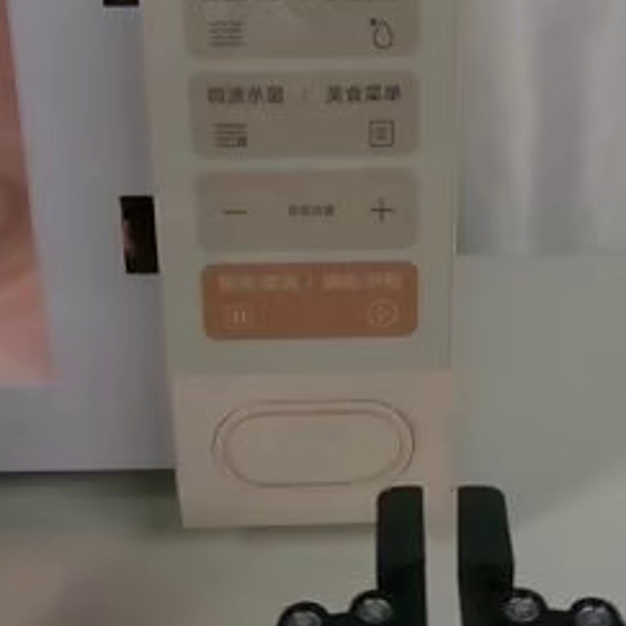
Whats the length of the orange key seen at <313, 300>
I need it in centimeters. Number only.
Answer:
5.8
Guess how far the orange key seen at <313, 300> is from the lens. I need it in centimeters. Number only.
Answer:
27.8
